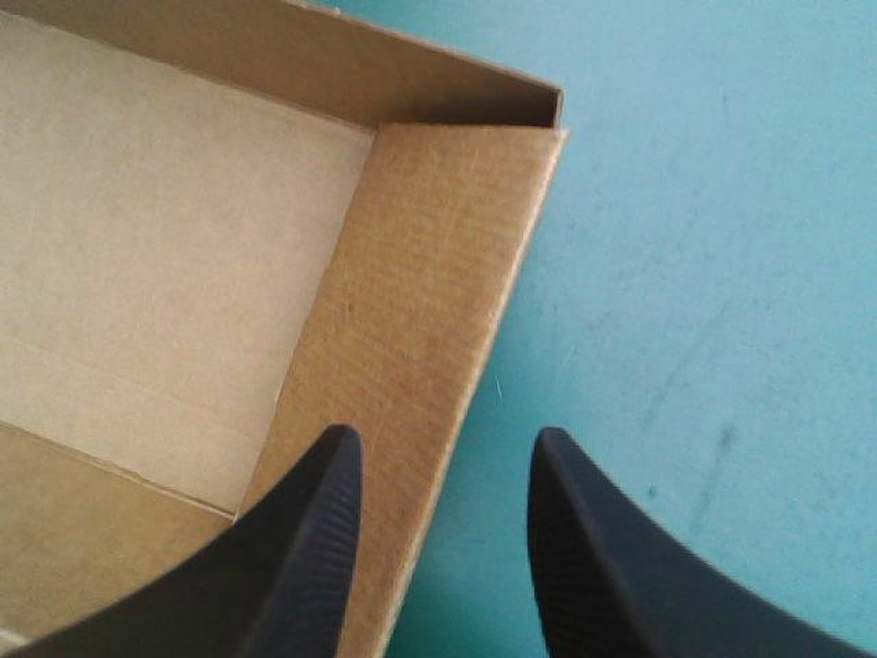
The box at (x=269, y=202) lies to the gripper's left.
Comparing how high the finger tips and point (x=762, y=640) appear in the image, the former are higher.
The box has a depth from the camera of 296 mm.
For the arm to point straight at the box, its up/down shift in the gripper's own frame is 8 mm up.
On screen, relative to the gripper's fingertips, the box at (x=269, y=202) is higher.
